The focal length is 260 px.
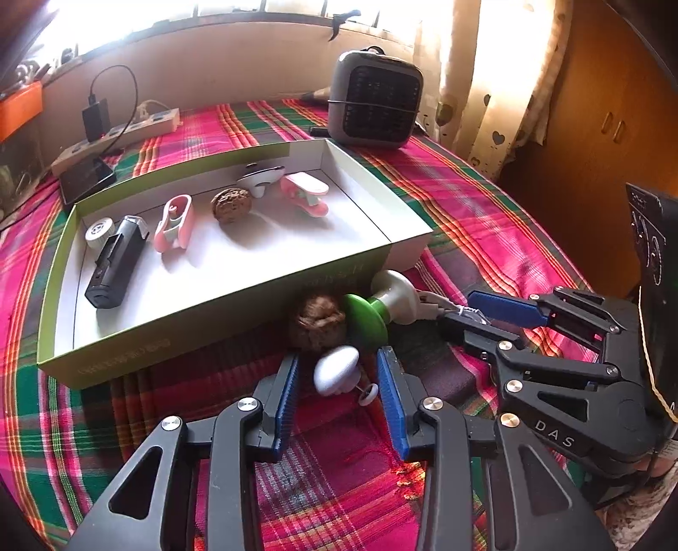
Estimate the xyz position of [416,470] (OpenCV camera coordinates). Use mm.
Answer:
(37, 88, 101)

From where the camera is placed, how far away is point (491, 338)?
118 millimetres

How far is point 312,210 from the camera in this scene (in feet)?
0.61

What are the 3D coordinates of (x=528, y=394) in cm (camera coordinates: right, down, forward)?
(7.4, 4.2, 7.7)

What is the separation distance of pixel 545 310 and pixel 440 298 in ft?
0.24

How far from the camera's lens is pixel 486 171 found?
0.77 m

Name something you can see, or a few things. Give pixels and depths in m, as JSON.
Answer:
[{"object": "box", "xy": [237, 296], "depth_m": 0.105}, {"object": "walnut", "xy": [318, 320], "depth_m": 0.113}]

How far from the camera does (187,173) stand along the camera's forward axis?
0.17 metres

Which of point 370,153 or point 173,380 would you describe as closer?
point 173,380

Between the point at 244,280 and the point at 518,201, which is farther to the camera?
the point at 518,201

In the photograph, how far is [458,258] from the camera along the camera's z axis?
20.2 centimetres

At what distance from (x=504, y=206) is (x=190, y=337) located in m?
0.38

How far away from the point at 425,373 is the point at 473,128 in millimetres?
872

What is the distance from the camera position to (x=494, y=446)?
60 millimetres

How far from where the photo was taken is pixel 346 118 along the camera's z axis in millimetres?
269

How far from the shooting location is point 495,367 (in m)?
0.10

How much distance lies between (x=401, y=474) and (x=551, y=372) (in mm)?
83
